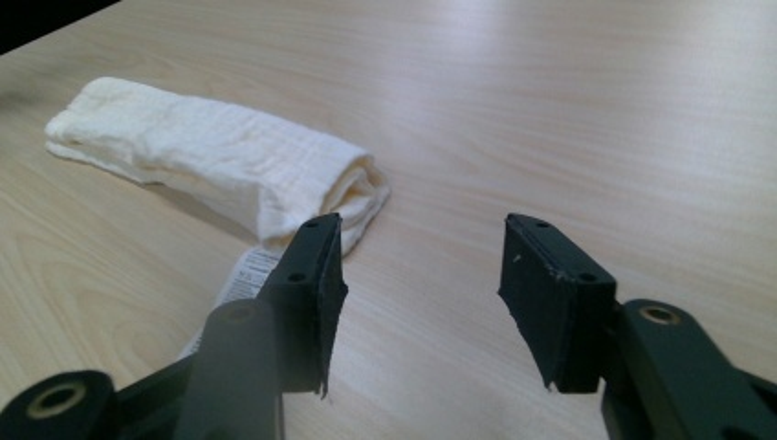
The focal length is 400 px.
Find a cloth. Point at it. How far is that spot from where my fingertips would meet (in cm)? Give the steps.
Where the fingertips would meet: pixel (419, 250), depth ~ 11.2 cm
Cloth: pixel (273, 173), depth ~ 20.3 cm
Forward = object depth - fingertip depth = 20.3 - 11.2 = 9.1 cm
Right of the fingertips ~ -6.7 cm
Down from the fingertips ~ -3.3 cm
Total distance = sqrt(forward**2 + right**2 + down**2) = sqrt(9.1**2 + (-6.7)**2 + (-3.3)**2) = 11.8 cm
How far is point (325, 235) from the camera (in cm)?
9.2
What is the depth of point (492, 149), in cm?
23.3
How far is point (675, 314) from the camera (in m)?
0.066
